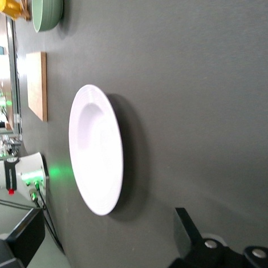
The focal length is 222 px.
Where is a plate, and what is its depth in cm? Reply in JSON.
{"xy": [96, 149], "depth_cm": 40.8}
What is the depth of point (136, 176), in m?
0.318
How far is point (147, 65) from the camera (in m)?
0.278
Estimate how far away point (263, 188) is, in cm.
16.9
